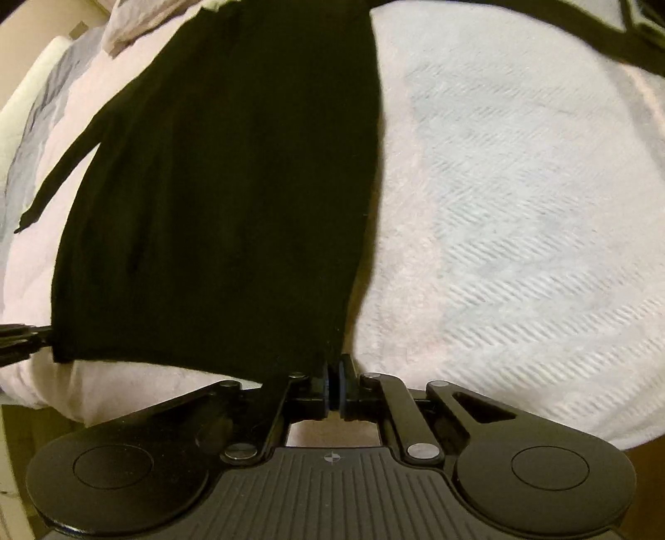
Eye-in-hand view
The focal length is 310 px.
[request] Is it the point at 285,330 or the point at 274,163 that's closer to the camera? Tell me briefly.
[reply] The point at 285,330, I think.
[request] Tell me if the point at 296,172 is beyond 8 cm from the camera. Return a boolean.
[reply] True
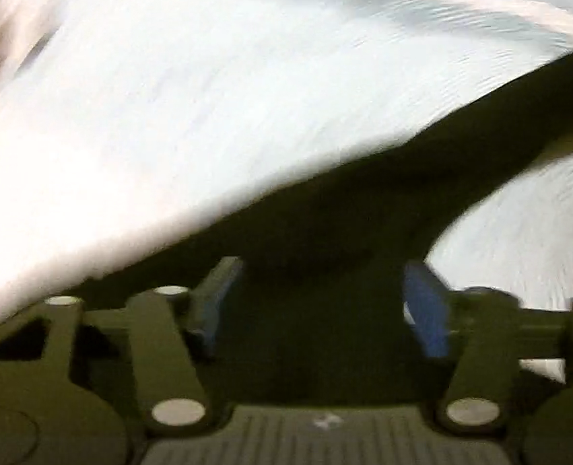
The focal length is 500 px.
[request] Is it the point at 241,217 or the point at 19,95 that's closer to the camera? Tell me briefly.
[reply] The point at 241,217, I think.
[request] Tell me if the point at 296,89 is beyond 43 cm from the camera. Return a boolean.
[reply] False
